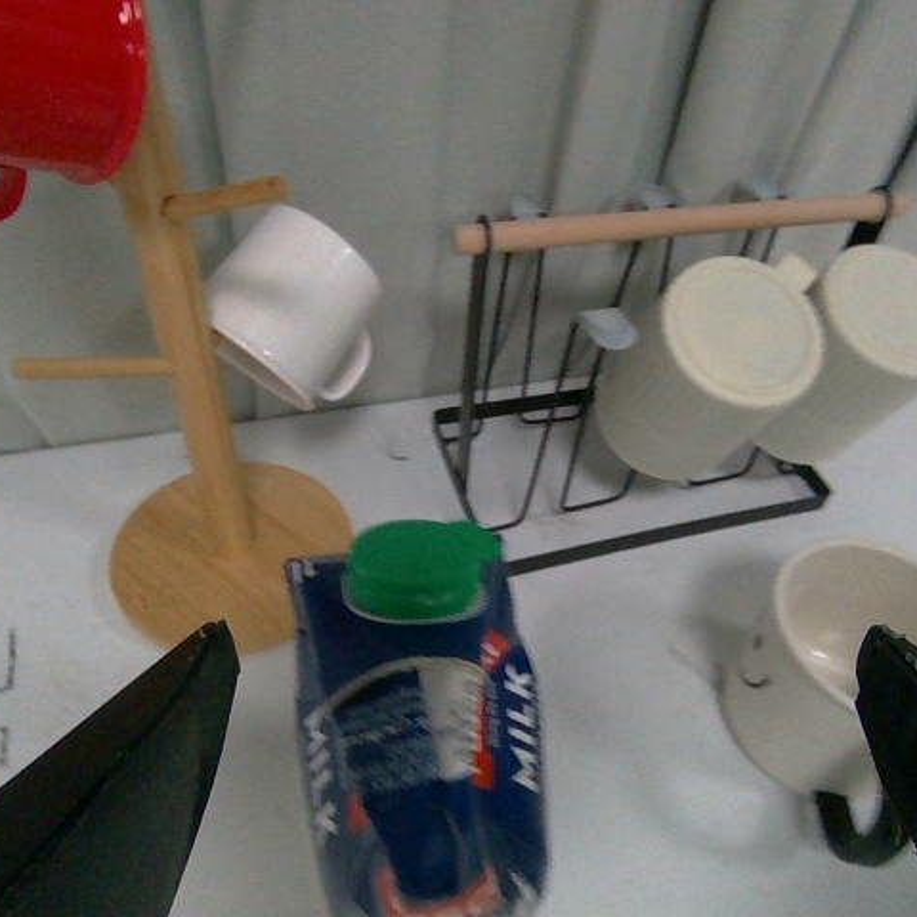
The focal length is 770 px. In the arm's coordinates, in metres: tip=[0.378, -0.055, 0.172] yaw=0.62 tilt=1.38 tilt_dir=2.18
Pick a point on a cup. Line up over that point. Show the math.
Cup: pixel (295, 295)
Going straight down, the gripper lands at: (474, 853)
Gap right in the picture: about -0.074 m
Gap up in the picture: about 0.229 m
Picture right, in the arm's axes = (cos(yaw), sin(yaw)) = (cos(0.62), sin(0.62)) = (0.814, 0.581)
Picture up, in the arm's axes = (-sin(yaw), cos(yaw)) = (-0.581, 0.814)
Move = gap right * picture right + gap up * picture up = -0.074 * (0.814, 0.581) + 0.229 * (-0.581, 0.814) = (-0.193, 0.143) m
Goal = tip + move = (0.378, -0.055) + (-0.193, 0.143) = (0.185, 0.088) m
Length of the move = sqrt((-0.193)^2 + 0.143^2) = 0.240 m
Already lined up (within 0.02 m)? 0.240 >= 0.02, so no
